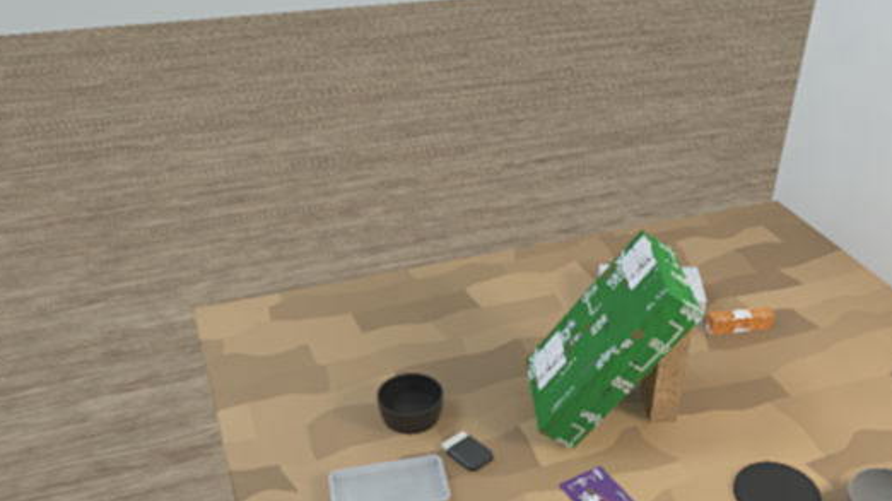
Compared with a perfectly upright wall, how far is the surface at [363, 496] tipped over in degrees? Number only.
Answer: 90
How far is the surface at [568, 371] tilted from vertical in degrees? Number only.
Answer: 35
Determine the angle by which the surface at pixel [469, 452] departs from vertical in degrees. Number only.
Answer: 89
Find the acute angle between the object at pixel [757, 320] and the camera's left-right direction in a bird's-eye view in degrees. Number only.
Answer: 8
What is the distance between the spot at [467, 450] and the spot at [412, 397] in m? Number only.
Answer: 0.107
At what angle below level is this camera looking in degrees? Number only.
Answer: 31
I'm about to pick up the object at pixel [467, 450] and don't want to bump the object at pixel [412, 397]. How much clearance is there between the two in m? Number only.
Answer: 0.030
